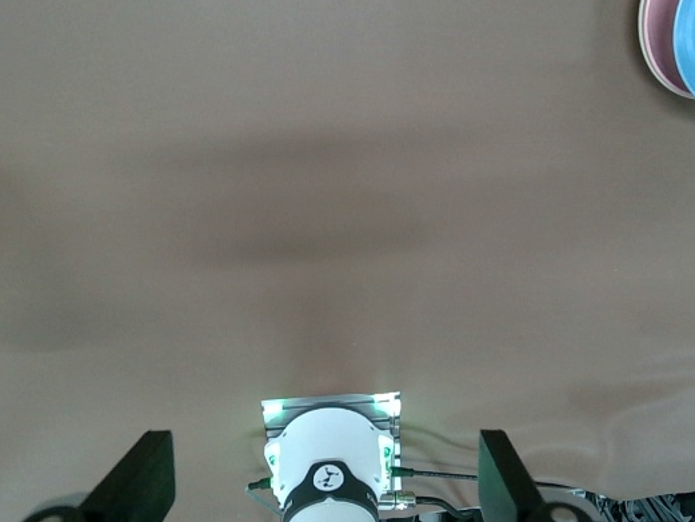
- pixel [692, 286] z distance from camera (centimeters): 67.8
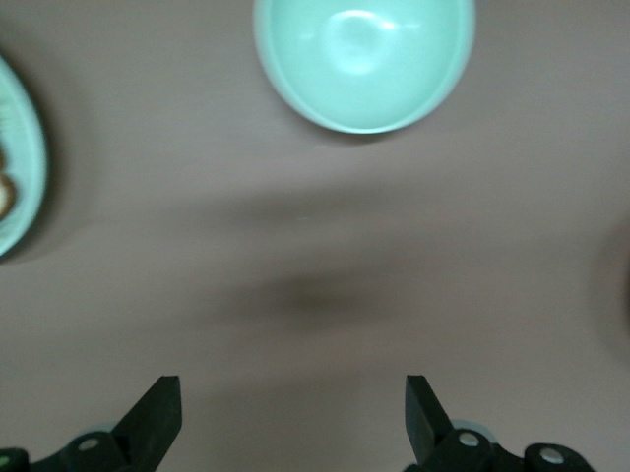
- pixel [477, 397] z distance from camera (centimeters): 36.9
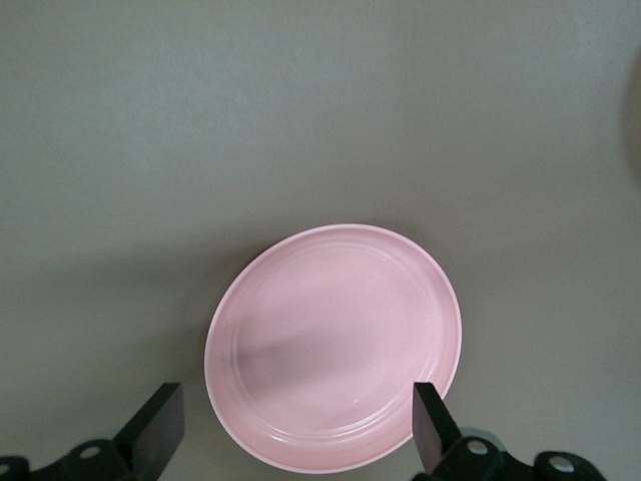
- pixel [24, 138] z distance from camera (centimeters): 23.5
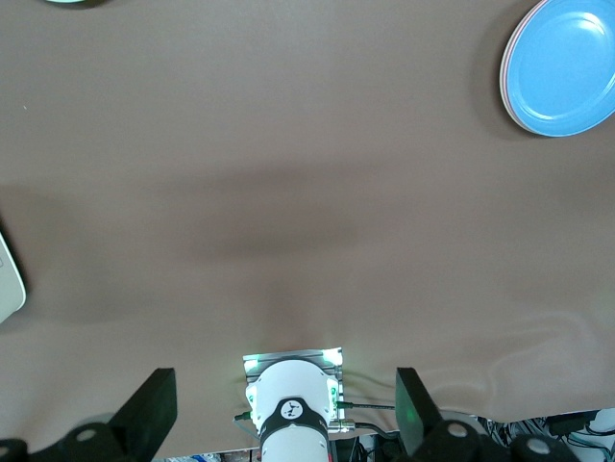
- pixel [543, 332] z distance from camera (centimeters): 76.3
